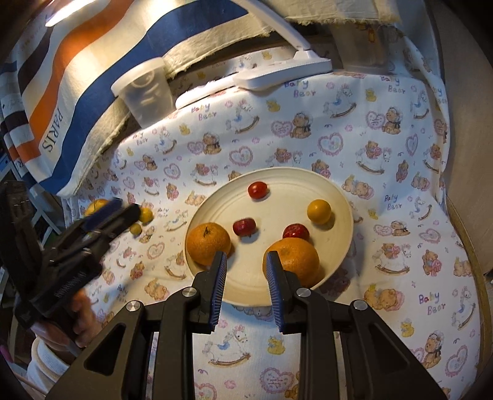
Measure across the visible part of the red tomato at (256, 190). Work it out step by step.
Actual size ≈ 2.8 cm
Edge pixels: (248, 193), (268, 187)
Size in the image = √((268 − 248)² + (193 − 187)²) = 21 px
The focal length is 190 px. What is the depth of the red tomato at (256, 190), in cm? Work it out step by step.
Distance from the camera = focal length × actual size ÷ size in the image = 190 × 2.8 ÷ 21 = 25.3 cm
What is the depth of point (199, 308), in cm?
7.2
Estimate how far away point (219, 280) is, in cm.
9.0
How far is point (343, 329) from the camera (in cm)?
6.2
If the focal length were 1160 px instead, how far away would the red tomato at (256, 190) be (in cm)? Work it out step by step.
Distance from the camera = focal length × actual size ÷ size in the image = 1160 × 2.8 ÷ 21 = 154.7 cm
